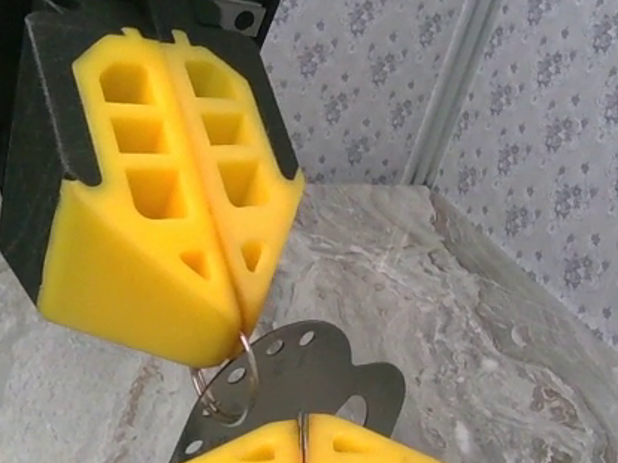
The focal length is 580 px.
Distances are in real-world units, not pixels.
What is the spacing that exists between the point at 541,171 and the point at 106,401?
60.7cm

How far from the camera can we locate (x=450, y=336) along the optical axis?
1.971 feet

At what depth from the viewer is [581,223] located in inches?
28.40

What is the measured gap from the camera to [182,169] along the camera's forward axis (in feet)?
0.358

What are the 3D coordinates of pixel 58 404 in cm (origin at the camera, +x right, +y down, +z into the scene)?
(-18.1, 12.5, 41.7)

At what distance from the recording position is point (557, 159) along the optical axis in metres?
0.751

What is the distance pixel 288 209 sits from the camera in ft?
0.396

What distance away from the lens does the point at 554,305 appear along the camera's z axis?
70.6 centimetres

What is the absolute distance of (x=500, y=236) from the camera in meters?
0.836

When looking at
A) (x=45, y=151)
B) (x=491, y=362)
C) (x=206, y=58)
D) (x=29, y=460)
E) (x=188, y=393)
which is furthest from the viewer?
(x=491, y=362)

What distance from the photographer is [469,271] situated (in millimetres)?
727

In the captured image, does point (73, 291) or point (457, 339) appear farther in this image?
point (457, 339)

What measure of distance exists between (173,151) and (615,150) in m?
0.690

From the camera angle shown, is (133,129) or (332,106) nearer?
(133,129)

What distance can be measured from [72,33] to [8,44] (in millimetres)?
28

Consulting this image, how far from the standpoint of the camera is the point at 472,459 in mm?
468

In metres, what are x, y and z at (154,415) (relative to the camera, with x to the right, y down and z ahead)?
(-0.114, 0.136, 0.428)

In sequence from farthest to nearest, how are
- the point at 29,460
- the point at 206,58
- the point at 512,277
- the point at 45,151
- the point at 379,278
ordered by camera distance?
the point at 512,277, the point at 379,278, the point at 29,460, the point at 206,58, the point at 45,151

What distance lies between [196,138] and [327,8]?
70.3 centimetres

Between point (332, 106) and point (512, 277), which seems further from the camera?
point (332, 106)

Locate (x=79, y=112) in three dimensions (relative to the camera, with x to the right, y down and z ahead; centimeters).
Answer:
(-4.1, -2.1, 10.2)

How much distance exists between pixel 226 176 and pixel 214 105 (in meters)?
0.016
